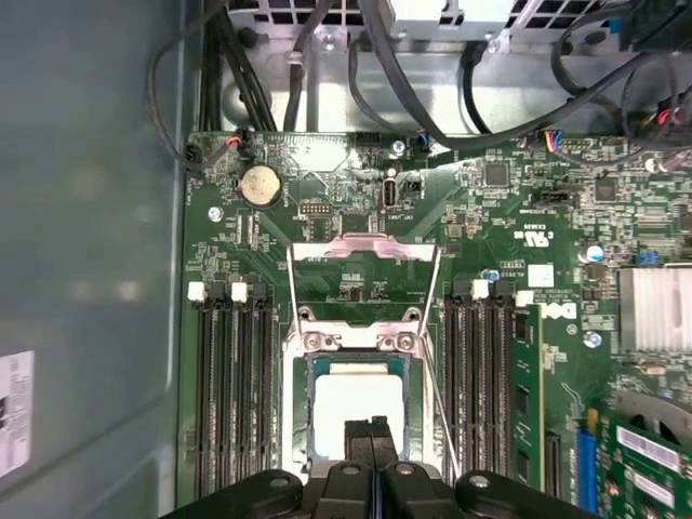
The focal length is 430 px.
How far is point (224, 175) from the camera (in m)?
0.224
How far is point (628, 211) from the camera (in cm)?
22.4
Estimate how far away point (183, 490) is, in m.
0.211
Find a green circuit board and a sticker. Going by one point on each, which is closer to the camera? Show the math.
Green circuit board: at (513, 216), depth ≈ 22.4 cm
Sticker: at (17, 395), depth ≈ 11.1 cm
Comparison: 11.1 < 22.4
Closer: sticker
